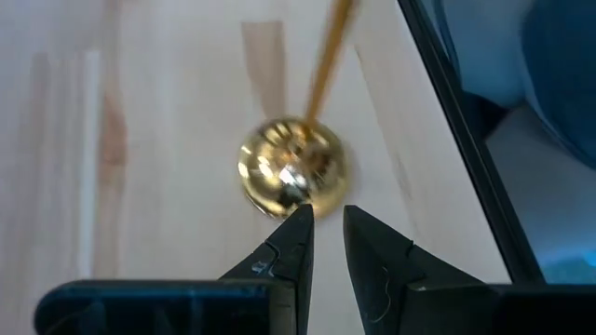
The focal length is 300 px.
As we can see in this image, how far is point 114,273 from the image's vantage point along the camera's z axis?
156 mm

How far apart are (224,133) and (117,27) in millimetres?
110

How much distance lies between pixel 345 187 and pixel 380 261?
12.2cm

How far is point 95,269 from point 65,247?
20 millimetres

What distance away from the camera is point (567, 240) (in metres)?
0.208

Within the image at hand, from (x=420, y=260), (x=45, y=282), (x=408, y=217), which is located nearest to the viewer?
(x=420, y=260)

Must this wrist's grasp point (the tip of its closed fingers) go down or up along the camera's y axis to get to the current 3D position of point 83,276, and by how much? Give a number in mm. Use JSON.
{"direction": "down", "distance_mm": 35}

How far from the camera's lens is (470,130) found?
0.221m

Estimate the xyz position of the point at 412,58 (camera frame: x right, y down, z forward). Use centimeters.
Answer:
(8.9, -9.0, 23.9)

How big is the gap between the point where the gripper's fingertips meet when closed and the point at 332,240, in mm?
75

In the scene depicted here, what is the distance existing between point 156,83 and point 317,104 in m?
0.128

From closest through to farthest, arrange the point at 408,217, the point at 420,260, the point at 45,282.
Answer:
1. the point at 420,260
2. the point at 45,282
3. the point at 408,217

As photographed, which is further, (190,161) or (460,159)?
(460,159)

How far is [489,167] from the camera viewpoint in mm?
211

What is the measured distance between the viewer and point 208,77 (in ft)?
0.670

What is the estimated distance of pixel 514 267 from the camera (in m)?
0.189

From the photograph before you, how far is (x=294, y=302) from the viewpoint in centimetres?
5.1

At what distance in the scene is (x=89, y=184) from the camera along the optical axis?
0.169 m

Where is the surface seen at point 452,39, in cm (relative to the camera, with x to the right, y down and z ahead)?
(12.4, -10.7, 24.4)

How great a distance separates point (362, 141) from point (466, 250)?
96mm

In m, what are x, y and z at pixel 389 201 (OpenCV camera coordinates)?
(0.058, 0.019, 0.195)

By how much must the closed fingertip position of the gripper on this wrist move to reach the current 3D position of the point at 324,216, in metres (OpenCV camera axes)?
(0.005, 0.008, 0.074)

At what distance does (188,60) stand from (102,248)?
13.0 cm

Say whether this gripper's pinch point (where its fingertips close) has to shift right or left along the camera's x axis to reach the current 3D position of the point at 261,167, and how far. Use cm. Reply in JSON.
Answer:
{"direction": "left", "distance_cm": 3.2}

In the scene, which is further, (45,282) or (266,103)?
(266,103)

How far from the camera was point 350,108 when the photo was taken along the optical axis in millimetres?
214
